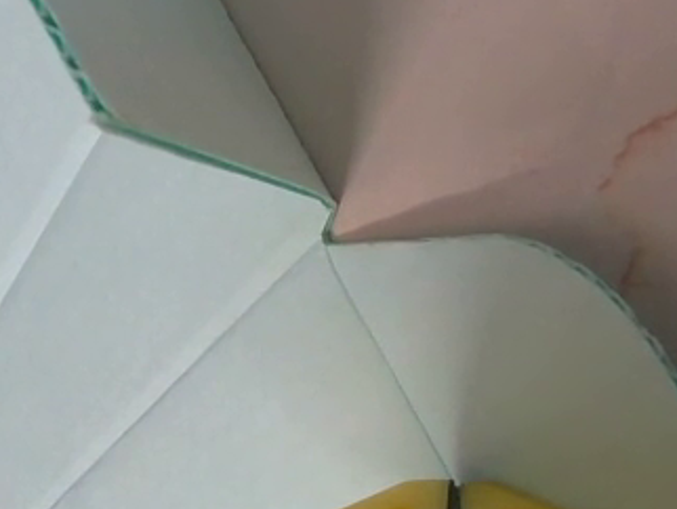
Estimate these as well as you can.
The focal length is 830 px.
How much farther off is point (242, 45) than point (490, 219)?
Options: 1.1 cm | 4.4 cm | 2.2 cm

2.2 cm

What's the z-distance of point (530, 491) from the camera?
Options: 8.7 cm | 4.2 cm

8.7 cm

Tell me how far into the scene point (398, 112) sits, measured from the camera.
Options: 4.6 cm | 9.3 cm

9.3 cm

